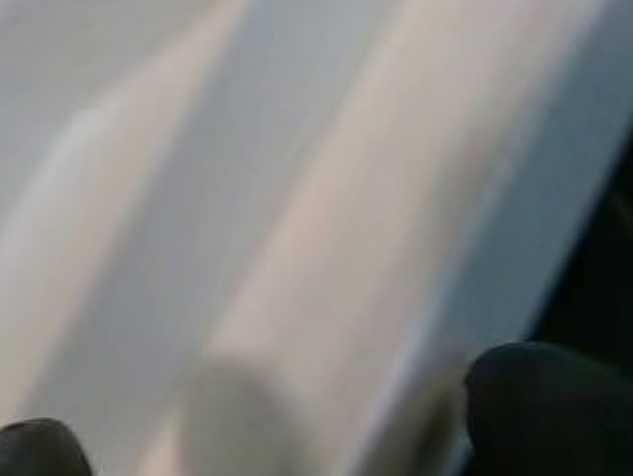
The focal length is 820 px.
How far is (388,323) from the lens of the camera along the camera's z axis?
11.1cm

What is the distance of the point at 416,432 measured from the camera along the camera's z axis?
11.0 centimetres

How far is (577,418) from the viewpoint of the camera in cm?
8.4

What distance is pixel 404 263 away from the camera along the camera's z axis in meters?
0.115

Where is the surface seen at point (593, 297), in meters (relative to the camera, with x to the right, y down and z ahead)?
(0.042, 0.009, 0.132)

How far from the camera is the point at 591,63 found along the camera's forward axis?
0.118 meters

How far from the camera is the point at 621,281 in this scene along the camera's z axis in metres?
0.131

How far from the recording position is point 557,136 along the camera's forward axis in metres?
0.116

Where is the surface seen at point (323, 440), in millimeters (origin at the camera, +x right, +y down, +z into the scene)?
(1, 27, 110)

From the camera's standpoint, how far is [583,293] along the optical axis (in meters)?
0.133

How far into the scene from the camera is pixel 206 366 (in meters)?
0.129
